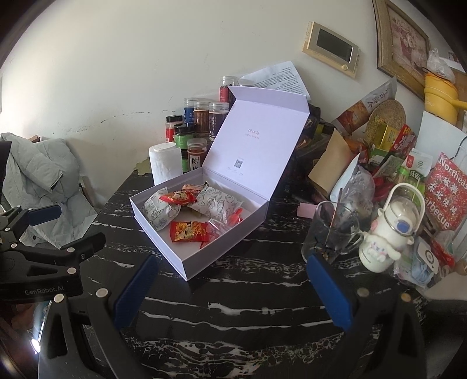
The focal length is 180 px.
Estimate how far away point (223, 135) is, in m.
0.467
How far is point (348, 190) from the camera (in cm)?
32.8
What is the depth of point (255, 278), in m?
0.293
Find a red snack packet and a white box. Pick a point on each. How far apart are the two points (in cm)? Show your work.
Red snack packet: at (182, 231), depth ~ 34.9 cm
White box: at (260, 132), depth ~ 40.5 cm
Gap across the image ~ 28.1 cm
Depth gap = 40.5 - 34.9 = 5.6 cm
Straight-line distance = sqrt(gap across the image**2 + depth gap**2) = sqrt(28.1**2 + 5.6**2) = 28.7 cm
